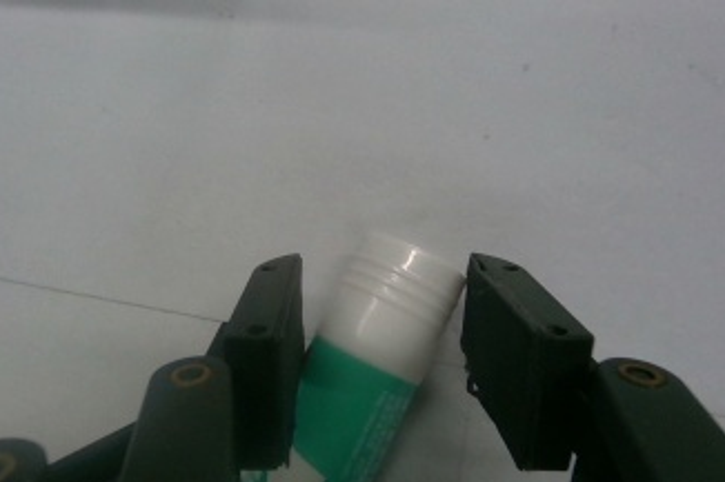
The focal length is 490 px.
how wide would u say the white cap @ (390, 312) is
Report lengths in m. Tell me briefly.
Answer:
Around 0.020 meters, I'd say.
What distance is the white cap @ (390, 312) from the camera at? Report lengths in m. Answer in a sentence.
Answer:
The white cap @ (390, 312) sits about 0.083 meters away.
